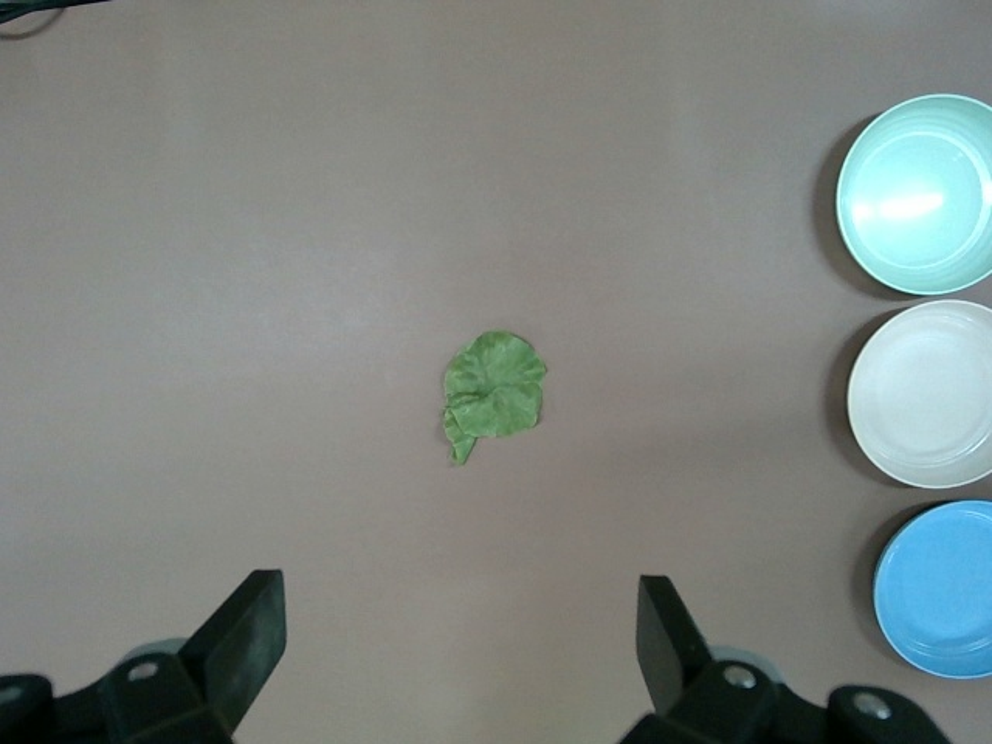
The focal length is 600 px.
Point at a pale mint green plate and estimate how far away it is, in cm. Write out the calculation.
Location: (915, 186)
Opposite edges: (914, 99), (914, 293)
Size in pixels = 293 - 99 = 194 px
True size ≈ 19.2 cm
Distance = focal length * true size / size in pixels = 600 * 19.2 / 194 = 59.4 cm
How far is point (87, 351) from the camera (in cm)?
64.5
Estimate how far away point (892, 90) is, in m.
0.61
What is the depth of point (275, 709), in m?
0.68
